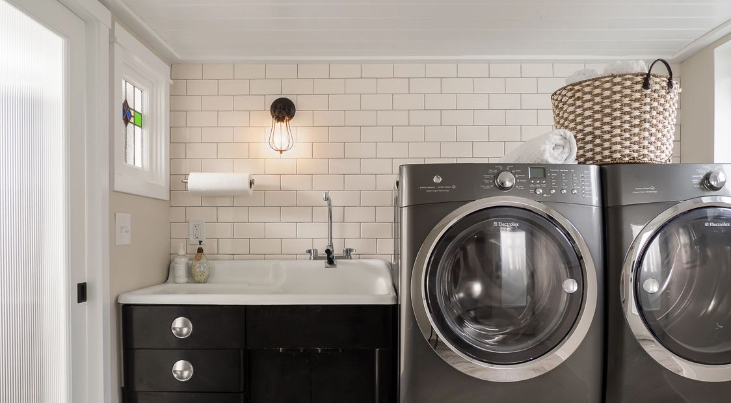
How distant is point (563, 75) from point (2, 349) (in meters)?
2.76

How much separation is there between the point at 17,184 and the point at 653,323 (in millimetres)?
2189

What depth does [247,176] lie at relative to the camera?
227cm

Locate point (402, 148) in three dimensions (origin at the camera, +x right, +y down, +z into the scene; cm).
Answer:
(21, -30, 247)

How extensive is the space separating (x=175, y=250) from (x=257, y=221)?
472 mm

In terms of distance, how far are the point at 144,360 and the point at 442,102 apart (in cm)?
194

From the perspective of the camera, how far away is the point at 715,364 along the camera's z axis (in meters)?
1.55

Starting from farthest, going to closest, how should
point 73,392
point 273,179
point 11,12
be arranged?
point 273,179, point 73,392, point 11,12

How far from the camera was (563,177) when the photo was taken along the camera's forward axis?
1.61 meters

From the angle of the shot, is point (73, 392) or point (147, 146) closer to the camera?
point (73, 392)

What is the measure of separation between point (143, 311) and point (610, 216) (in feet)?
6.18

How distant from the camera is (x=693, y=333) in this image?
5.10 feet

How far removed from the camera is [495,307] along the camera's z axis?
1575mm

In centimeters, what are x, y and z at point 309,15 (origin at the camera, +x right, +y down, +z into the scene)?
(-25, -83, 196)

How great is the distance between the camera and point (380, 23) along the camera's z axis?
2045mm

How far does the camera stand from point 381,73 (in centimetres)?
248

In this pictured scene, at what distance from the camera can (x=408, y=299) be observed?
1600 mm

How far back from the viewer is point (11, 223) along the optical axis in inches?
55.1

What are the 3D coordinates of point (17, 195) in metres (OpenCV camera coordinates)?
(-1.12, -0.02, 1.42)

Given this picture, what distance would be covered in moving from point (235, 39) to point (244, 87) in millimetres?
304

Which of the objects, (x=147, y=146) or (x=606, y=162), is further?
(x=147, y=146)

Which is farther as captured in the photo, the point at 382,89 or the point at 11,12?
the point at 382,89

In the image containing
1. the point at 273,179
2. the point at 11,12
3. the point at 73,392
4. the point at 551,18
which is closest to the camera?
the point at 11,12
